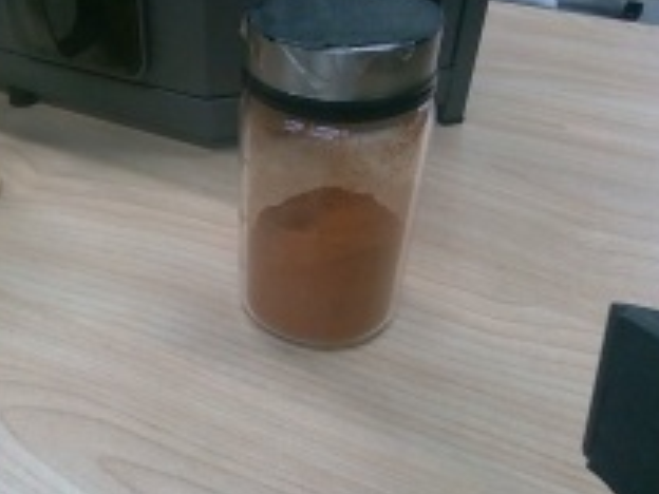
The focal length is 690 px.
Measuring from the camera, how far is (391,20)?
0.725 ft

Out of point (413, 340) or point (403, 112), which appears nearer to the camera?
point (403, 112)

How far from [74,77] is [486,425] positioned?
296 mm

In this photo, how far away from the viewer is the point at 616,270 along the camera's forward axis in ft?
1.080

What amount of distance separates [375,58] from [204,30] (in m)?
0.167

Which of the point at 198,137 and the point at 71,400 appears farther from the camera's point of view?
the point at 198,137

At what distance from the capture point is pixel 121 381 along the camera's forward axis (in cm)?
24.9

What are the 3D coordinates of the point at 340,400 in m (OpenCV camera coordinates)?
(0.004, 0.056, 0.254)

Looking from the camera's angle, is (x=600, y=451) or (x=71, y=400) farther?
(x=71, y=400)

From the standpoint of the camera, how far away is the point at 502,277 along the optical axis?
0.319 m

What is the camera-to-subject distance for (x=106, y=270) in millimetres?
298

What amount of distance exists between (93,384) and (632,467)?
19.8 centimetres

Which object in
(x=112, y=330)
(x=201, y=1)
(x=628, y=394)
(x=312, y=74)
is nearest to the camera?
(x=628, y=394)

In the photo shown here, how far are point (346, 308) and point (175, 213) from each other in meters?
0.118

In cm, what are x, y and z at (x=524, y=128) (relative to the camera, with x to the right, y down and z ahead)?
(11.2, -6.9, 42.9)

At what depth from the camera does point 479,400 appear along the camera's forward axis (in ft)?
0.855

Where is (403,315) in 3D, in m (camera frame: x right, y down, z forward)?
(0.030, 0.029, 0.294)

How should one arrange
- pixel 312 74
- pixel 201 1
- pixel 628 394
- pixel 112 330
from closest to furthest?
pixel 628 394
pixel 312 74
pixel 112 330
pixel 201 1

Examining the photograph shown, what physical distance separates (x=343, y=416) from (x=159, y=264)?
0.111 meters

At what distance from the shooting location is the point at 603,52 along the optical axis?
52.6cm

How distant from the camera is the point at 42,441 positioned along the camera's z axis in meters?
0.223

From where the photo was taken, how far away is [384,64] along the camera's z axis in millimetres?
209
